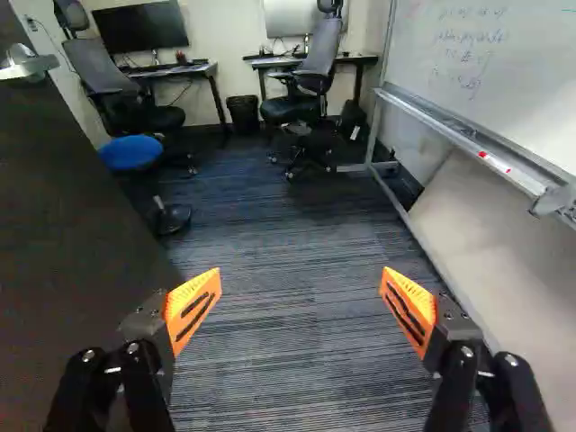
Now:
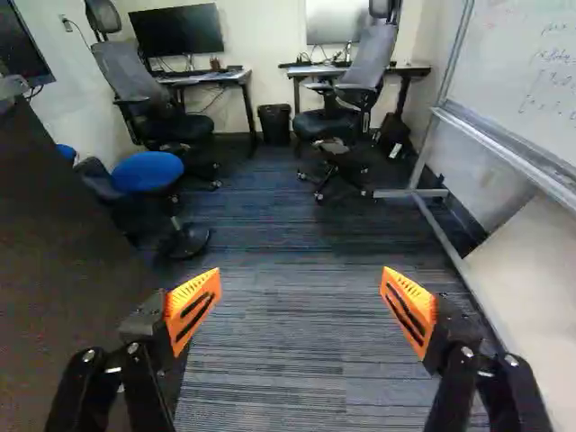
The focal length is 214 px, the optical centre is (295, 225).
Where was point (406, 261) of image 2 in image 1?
[365, 219]
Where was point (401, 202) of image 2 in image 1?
[360, 175]
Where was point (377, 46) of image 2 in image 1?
[327, 37]
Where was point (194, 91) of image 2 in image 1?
[163, 84]
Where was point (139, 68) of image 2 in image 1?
[108, 63]
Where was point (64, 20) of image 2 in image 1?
[29, 19]
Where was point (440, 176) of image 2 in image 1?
[392, 151]
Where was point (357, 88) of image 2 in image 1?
[311, 73]
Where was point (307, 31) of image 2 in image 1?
[266, 26]
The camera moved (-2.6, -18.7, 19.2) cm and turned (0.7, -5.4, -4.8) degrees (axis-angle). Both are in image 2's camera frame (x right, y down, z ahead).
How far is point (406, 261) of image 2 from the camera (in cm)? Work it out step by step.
Match in image 1: (365, 219)
Lens distortion: small
With the camera's turn undone = (365, 219) rotated by (-0.7, 5.4, 4.8) degrees = (388, 228)
Disparity in y = 228 - 261 = -33 px
Pixels from centre = 228 - 225 = 3 px
Depth = (focal length * move down - pixels from centre * move ahead) / disparity = (214 * (-18.7) - 3 * 19.2) / (-33) = (-4001.8 - 57.6) / (-33) = -4059.4 / (-33) = 123.0 cm
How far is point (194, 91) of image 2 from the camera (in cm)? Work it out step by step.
Match in image 1: (163, 84)
Lens distortion: small
With the camera's turn undone = (163, 84) rotated by (-0.7, 5.4, 4.8) degrees = (201, 85)
Disparity in x = 201 - 194 = 7 px, too small to triangulate
Depth ~ 246.5 cm
